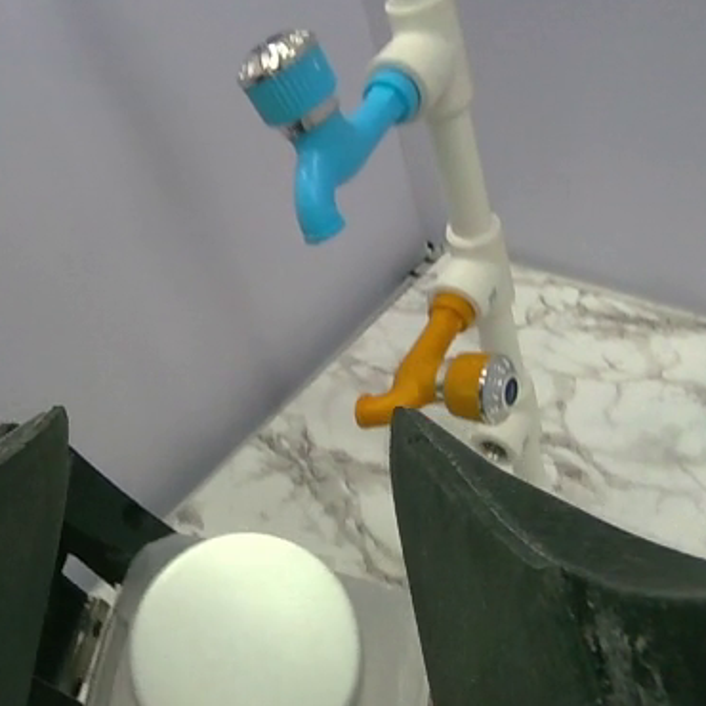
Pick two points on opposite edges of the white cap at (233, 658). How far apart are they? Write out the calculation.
Real span ~ 3.9 cm
Edges: (130, 658), (361, 658)
Span in the image = 361 - 130 = 231 px
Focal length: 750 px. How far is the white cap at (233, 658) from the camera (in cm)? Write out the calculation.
Depth = focal length * real span / span in the image = 750 * 3.9 / 231 = 12.7 cm
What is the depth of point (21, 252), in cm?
63.2
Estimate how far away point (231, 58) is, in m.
0.71
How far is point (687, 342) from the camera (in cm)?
73.8
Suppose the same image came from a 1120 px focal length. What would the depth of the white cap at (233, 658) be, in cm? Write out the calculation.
Depth = focal length * real span / span in the image = 1120 * 3.9 / 231 = 18.9 cm
